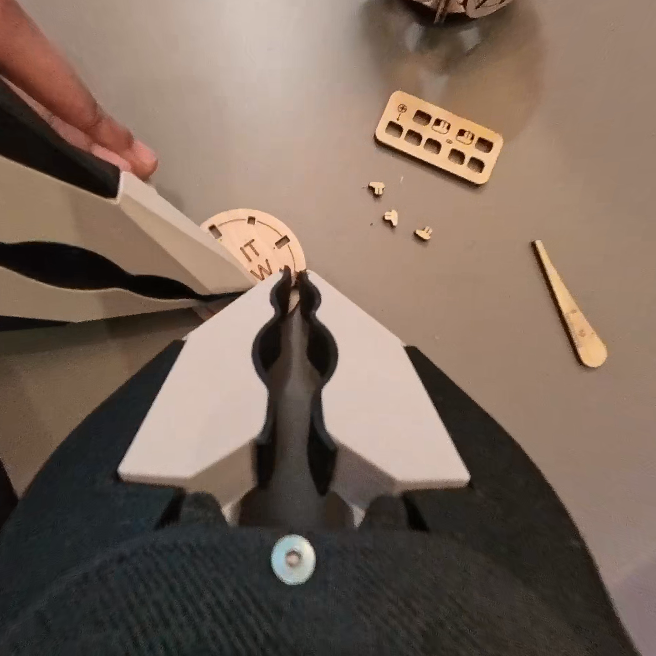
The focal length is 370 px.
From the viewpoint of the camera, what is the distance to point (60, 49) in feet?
0.463

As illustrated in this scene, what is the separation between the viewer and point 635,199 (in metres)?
0.176

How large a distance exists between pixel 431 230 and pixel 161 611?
15.7 cm

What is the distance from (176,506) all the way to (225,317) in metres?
0.053

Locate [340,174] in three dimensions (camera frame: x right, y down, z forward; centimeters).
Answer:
(0.5, -6.9, 15.9)

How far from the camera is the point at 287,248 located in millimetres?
155

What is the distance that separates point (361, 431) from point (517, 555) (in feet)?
0.096

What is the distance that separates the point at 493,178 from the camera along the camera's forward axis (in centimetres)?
16.8

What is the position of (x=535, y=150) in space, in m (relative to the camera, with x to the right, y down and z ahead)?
(0.093, -0.082, 0.170)

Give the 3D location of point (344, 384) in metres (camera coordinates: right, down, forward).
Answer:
(0.003, 0.012, 0.084)

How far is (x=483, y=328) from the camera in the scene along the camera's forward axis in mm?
168

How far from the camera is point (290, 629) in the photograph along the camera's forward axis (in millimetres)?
46

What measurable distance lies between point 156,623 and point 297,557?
1.9 centimetres

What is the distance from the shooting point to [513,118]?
16.9 centimetres

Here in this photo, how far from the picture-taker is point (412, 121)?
0.159 metres

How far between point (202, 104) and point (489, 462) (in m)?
0.168

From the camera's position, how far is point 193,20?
149 millimetres
